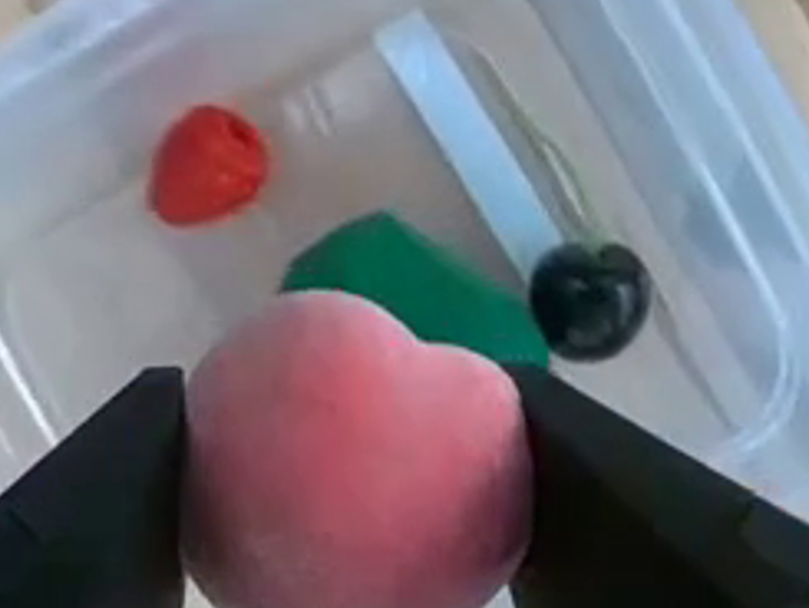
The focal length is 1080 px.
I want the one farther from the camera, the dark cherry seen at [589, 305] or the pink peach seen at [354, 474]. The dark cherry is further away.
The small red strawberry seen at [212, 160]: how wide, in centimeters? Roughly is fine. My estimate is 3 cm.
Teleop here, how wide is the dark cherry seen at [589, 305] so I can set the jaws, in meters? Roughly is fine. Somewhere near 0.02 m.
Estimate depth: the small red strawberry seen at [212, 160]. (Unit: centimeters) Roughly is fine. About 22 cm.
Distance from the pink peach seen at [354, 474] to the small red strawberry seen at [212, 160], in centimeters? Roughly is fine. They're about 14 cm apart.
